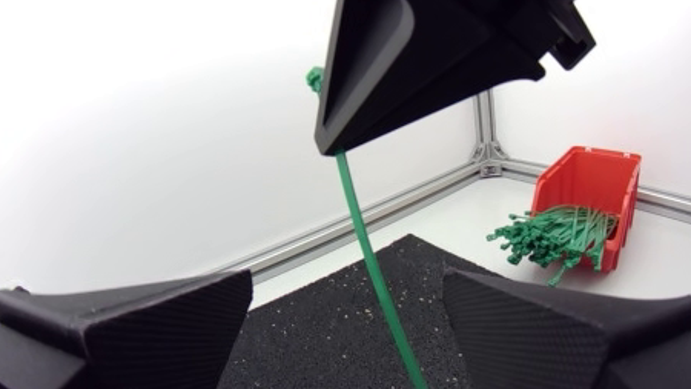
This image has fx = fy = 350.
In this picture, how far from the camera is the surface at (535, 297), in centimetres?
Estimated at 6.2 centimetres.

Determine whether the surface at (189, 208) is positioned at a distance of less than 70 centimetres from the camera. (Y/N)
Y

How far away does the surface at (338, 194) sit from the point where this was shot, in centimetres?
Its depth is about 67.0 centimetres.

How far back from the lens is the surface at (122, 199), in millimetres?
Estimated at 462 millimetres.

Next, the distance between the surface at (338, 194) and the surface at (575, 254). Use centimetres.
Approximately 44.0 centimetres.

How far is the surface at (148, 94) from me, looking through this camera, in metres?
That's 0.451 metres.

